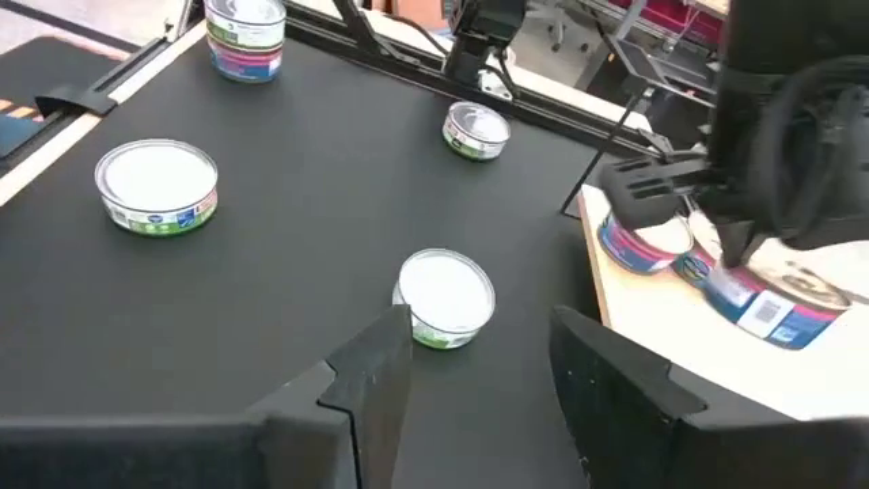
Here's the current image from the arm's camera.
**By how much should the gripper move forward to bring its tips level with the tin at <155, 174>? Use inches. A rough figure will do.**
10 inches

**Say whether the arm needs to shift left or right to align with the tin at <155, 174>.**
left

